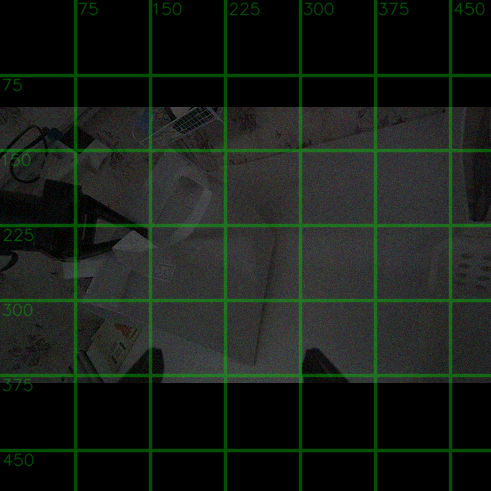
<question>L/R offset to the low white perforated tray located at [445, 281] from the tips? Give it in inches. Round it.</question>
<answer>10 inches to the right.</answer>
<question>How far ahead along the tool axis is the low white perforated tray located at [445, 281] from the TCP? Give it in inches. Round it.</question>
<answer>5 inches.</answer>
